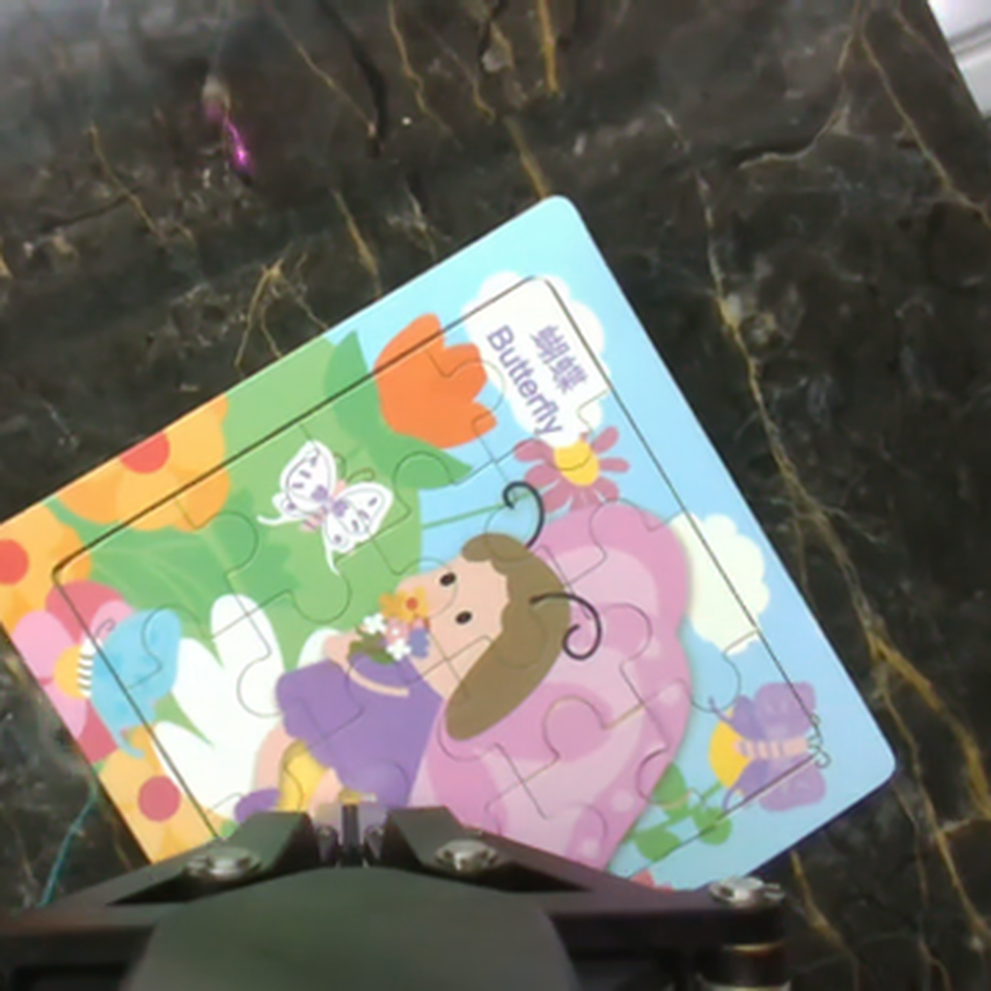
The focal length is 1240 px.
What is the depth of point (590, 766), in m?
0.27
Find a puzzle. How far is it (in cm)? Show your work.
Pixel: (428, 538)
Endpoints: (141, 838), (732, 485)
Size in pixels = √((732 − 141)² + (838 − 485)²) = 688 px
True size ≈ 14.6 cm
Distance = focal length × true size / size in pixels = 1240 × 14.6 / 688 = 26.3 cm
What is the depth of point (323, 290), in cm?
26.4
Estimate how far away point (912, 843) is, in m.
0.28
